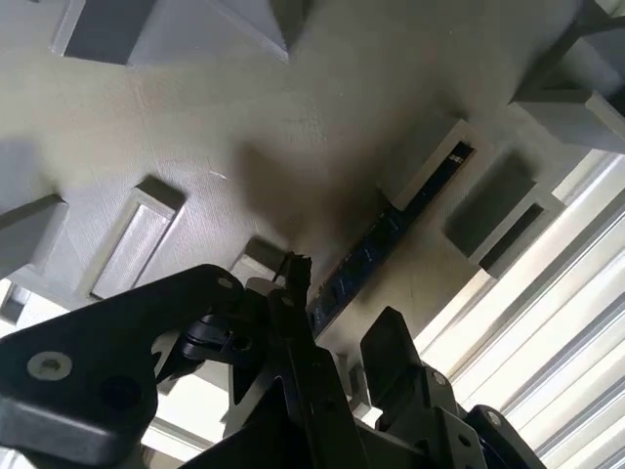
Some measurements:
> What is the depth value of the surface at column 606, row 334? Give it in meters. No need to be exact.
Close to 0.22 m.
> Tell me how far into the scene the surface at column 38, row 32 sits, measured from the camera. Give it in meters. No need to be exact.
Its depth is about 0.12 m.
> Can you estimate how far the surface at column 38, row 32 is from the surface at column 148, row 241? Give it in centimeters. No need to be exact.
That's roughly 8 cm.
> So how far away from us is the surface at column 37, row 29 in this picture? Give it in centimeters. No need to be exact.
The depth is 12 cm.
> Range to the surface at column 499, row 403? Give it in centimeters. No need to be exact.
25 cm or so.
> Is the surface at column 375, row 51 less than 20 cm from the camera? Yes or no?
yes
